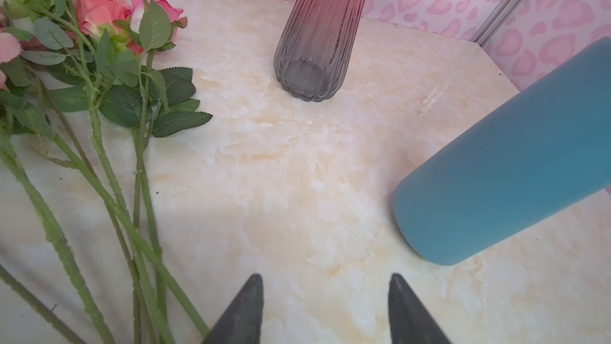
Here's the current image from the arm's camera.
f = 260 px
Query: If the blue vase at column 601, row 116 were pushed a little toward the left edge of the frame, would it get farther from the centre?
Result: no
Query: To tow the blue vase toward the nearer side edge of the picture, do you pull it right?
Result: yes
